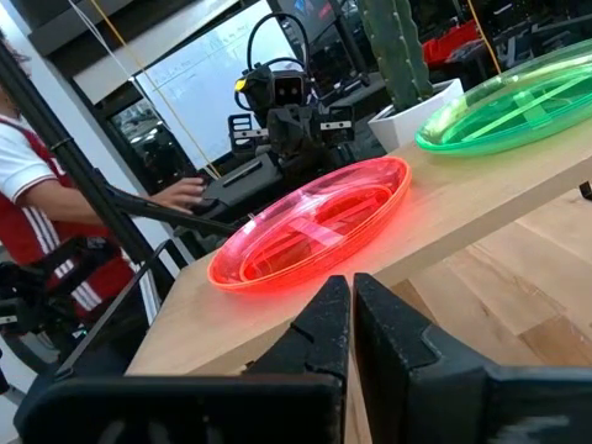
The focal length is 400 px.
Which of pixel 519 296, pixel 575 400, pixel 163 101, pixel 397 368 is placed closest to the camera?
pixel 575 400

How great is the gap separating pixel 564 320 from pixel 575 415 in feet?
1.062

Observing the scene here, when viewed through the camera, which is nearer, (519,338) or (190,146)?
(519,338)

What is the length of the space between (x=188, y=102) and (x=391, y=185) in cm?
329.9

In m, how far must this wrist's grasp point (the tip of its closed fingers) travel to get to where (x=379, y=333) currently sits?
0.035

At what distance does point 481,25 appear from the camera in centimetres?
219.9

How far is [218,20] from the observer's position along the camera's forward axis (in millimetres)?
3218

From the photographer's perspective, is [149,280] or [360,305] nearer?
[360,305]

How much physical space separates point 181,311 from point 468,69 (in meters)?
2.520

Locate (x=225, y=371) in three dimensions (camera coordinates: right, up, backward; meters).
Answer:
(-0.038, -0.080, -0.214)

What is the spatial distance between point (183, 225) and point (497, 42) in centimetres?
219.9

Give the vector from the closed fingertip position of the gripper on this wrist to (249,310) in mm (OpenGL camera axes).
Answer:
(-42, -34, -132)

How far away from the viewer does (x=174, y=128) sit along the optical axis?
3.384 meters

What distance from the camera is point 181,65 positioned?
10.586 feet

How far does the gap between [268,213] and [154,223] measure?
1.818 feet

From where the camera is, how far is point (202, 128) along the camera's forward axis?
131.74 inches

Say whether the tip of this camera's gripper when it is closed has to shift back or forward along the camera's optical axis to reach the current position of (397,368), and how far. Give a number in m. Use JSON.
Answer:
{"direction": "back", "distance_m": 0.045}

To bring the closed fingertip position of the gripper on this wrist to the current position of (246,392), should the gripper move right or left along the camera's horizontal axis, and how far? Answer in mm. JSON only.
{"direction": "left", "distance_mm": 19}

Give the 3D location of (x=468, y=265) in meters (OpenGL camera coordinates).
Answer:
(0.181, -0.046, -0.414)

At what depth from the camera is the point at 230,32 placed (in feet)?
10.295

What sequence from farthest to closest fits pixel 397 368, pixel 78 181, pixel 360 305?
pixel 78 181 > pixel 360 305 > pixel 397 368

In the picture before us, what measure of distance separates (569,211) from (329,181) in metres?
0.266

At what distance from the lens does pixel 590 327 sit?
0.279 meters

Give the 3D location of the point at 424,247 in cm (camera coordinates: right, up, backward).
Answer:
(6.4, -1.3, -19.8)

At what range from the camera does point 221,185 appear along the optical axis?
146.3 centimetres

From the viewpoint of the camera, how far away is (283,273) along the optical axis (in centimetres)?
22.1

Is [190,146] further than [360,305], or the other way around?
[190,146]
